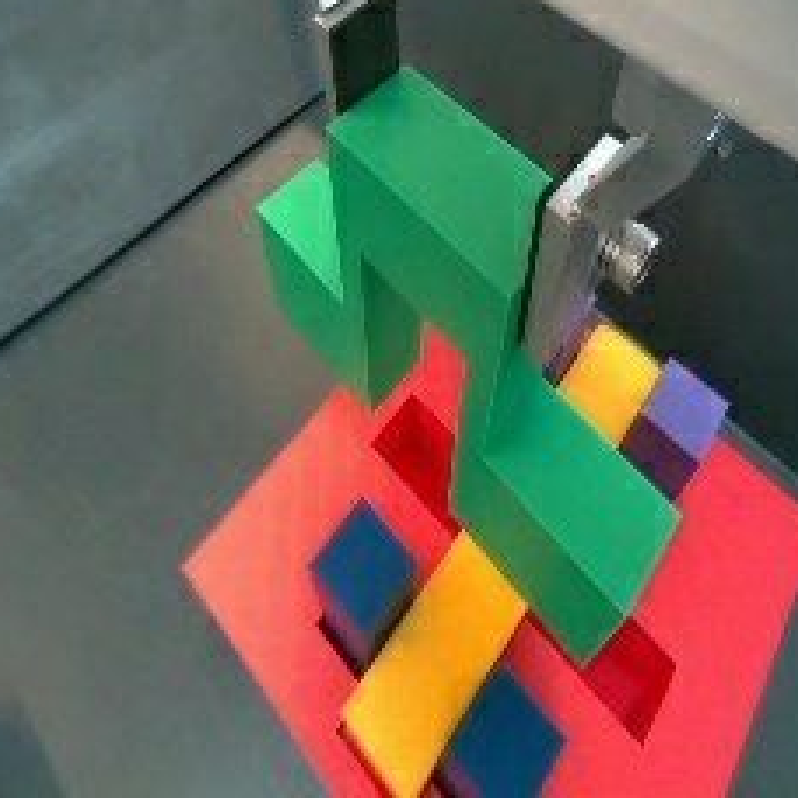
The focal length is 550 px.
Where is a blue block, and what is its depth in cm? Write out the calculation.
Position in the image: (505, 747)
Opposite edges: (463, 725), (550, 768)
Apparent span = sqrt((550 - 463)^2 + (768 - 725)^2) = 97 px
Real span ≈ 3.1 cm
Depth = focal length * real span / apparent span = 550 * 3.1 / 97 = 17.6 cm
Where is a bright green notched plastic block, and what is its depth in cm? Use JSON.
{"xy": [418, 211], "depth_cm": 13.2}
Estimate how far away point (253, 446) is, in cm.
35.0
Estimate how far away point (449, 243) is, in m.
0.128
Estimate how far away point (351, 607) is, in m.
0.203
